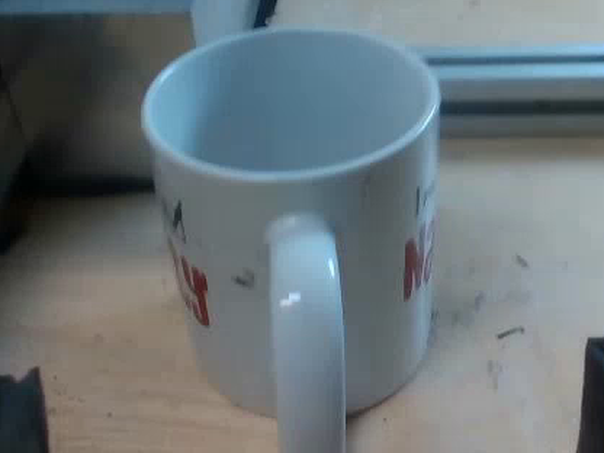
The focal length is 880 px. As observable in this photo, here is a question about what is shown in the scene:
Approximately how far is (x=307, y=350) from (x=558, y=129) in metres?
0.223

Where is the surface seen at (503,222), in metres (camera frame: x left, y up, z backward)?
(-0.078, 0.001, -0.346)

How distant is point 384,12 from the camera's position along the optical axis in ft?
1.635

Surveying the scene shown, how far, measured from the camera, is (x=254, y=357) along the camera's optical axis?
26.2cm

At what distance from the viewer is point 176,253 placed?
0.256 m

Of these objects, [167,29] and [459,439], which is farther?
[167,29]

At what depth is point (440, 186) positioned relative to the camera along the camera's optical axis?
366 millimetres

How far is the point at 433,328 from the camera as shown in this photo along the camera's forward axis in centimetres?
30.4

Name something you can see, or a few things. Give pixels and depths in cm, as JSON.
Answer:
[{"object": "metal rail", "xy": [582, 79], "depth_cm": 37.4}, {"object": "mug", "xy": [292, 224], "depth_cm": 22.0}, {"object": "table", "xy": [597, 253], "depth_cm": 32.9}]

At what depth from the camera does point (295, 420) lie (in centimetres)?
21.3

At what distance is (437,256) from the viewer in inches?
13.09

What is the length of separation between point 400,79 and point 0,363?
0.164 meters

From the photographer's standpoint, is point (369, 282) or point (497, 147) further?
point (497, 147)

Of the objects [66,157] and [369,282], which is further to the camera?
[66,157]

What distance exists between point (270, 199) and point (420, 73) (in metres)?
0.066

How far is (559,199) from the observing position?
35.5 cm

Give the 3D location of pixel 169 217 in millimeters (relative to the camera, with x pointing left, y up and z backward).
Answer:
(37, 3, -247)

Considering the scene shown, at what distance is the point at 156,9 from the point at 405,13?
0.201 meters
